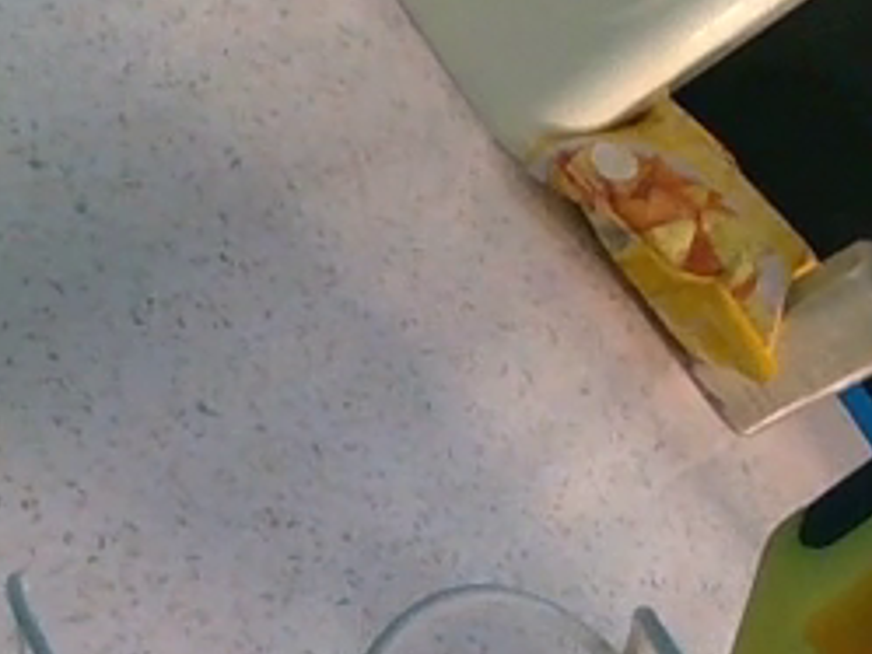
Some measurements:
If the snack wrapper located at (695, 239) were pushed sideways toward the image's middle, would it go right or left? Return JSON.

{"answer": "left"}

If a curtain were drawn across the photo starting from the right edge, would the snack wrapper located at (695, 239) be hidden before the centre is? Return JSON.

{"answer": "yes"}

